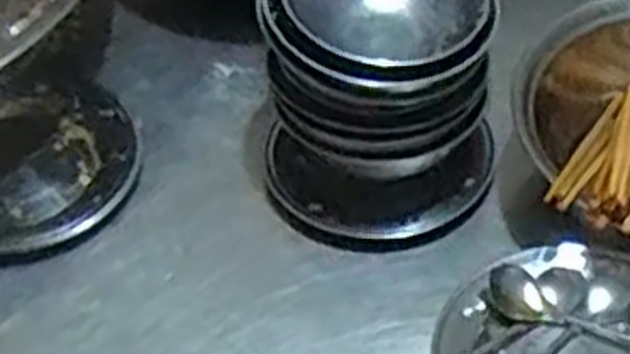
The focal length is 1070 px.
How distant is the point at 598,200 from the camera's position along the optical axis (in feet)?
2.292

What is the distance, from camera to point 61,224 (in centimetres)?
84.7

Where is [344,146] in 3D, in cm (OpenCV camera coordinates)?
(2.2, -2.3, 80.1)

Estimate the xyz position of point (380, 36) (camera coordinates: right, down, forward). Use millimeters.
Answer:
(49, -104, 798)

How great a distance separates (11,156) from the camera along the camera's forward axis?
0.922 meters

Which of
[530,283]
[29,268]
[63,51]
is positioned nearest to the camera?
[530,283]

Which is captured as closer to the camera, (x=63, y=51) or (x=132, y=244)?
(x=132, y=244)

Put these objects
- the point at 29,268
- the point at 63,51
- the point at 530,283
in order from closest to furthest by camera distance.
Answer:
1. the point at 530,283
2. the point at 29,268
3. the point at 63,51

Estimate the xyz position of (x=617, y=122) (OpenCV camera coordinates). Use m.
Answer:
(0.231, -0.042, 0.806)

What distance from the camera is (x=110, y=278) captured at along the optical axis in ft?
2.677

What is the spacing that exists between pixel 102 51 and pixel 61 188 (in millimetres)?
167

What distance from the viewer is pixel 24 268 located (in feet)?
2.728

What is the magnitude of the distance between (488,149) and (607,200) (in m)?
0.159

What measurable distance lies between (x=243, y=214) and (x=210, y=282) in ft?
0.214

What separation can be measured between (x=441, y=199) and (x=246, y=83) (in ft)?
0.722

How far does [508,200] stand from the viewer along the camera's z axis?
932 millimetres

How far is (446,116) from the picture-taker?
788 millimetres

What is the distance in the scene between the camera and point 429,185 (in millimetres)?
841

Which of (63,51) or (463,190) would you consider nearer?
(463,190)

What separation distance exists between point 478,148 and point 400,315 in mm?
160

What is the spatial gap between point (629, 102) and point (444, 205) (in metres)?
0.168

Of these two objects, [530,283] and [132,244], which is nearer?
[530,283]

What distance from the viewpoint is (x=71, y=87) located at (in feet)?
3.112
